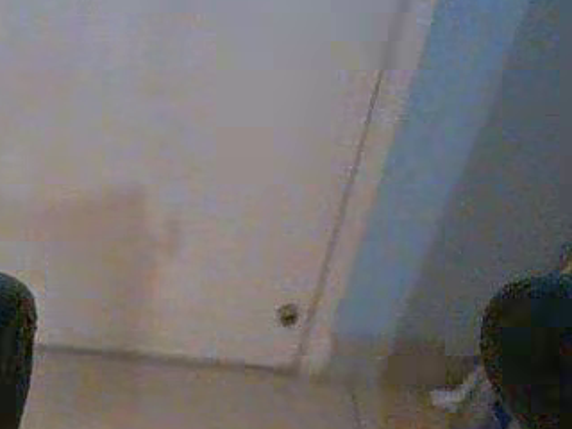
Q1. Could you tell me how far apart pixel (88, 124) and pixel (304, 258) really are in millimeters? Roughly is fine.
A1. Just about 337 millimetres.

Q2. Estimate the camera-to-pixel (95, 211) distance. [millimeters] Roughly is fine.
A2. 928 millimetres, roughly.

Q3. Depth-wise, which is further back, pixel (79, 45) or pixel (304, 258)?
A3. Pixel (304, 258), I'd say.

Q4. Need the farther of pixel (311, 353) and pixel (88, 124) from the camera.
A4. It's pixel (311, 353).

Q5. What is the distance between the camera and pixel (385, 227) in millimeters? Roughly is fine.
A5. I'd say 975 millimetres.

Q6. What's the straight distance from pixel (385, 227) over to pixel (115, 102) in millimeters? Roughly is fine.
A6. Around 384 millimetres.

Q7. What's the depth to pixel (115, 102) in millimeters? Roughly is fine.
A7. It's roughly 847 millimetres from the lens.

